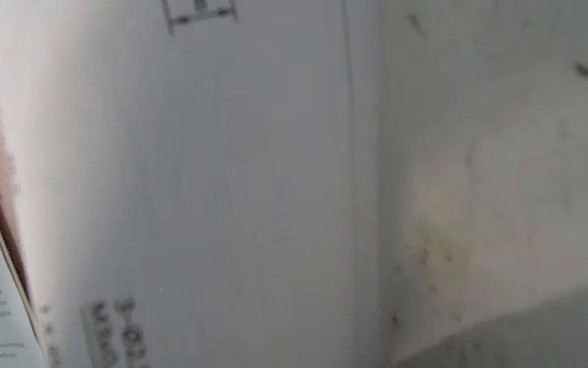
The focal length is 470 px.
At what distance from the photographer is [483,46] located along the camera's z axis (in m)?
0.07

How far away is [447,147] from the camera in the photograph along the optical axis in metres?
0.08

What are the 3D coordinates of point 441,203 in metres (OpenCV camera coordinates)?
(0.023, 0.003, 0.080)

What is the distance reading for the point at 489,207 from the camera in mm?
76

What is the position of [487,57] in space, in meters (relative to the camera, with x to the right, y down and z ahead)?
(0.027, -0.017, 0.069)

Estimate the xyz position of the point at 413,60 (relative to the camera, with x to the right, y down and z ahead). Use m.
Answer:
(0.018, -0.018, 0.075)

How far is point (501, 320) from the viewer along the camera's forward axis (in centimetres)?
8.0

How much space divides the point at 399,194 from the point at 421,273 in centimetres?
1.4

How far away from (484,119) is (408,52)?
0.01m

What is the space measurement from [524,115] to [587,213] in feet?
0.05

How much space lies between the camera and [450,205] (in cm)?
7.9

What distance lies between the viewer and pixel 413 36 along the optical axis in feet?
0.24

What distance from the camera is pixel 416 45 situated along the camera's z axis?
0.243ft

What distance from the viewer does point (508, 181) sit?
73 millimetres

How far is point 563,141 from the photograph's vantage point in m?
0.07
